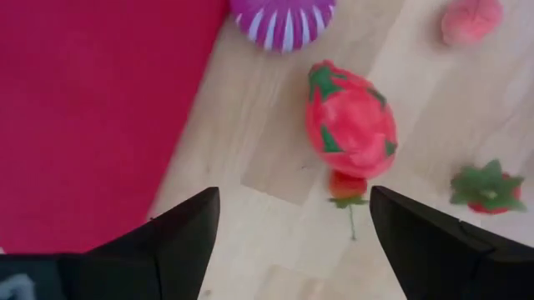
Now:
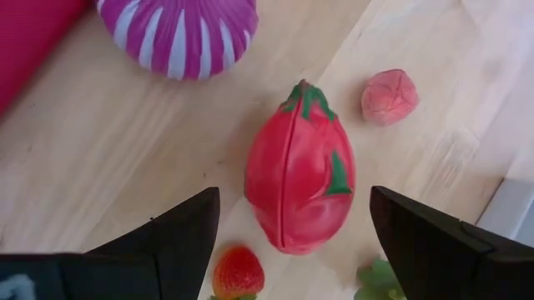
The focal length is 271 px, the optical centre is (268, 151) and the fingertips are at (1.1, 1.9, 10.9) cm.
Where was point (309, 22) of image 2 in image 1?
out of view
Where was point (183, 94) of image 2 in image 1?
[292, 57]
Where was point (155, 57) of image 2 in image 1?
[274, 42]
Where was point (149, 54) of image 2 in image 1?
[271, 41]
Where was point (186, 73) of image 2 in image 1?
[294, 46]
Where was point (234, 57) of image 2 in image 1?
[325, 26]
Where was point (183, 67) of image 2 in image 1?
[292, 43]
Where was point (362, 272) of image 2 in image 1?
[456, 180]
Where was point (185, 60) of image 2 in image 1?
[293, 38]
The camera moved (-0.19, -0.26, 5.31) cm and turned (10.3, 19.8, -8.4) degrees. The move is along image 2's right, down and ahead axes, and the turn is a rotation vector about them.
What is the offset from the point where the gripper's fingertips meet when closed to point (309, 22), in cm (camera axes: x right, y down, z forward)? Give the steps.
Match in image 1: out of view, so can't triangulate
Estimated depth ~ 14.1 cm
Right of the camera = (x - centre x) * depth / focal length = (309 - 268) * 14.1 / 271 = 2.1 cm
Down from the camera = (y - centre y) * depth / focal length = (22 - 151) * 14.1 / 271 = -6.7 cm
Offset = (right, down, depth) - fingertips = (2.1, -6.7, 14.1) - (1.1, 1.9, 10.9) = (1.0, -8.6, 3.2) cm
Is that point where the fingertips would close? no
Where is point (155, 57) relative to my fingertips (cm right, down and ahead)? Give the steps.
Match in image 1: (274, 42)
Lens distortion: small
Without the rotation = (274, 42) rotated by (-10.3, -19.8, 8.4) degrees = (192, 87)
Disparity in x = 192 - 155 = 37 px
Pixels from centre = 192 - 268 = -76 px
Depth = (focal length * move right - pixels from centre * move ahead) / disparity = (271 * (-0.19) - (-76) * 5.31) / 37 = (-51.49 - (-403.56)) / 37 = 352.07 / 37 = 9.5 cm
Right of the camera = (x - centre x) * depth / focal length = (155 - 268) * 9.5 / 271 = -4.0 cm
Down from the camera = (y - centre y) * depth / focal length = (57 - 151) * 9.5 / 271 = -3.3 cm
Offset = (right, down, depth) - fingertips = (-4.0, -3.3, 9.5) - (1.1, 1.9, 10.9) = (-5.1, -5.2, -1.4) cm
Is that point where the fingertips would close? no
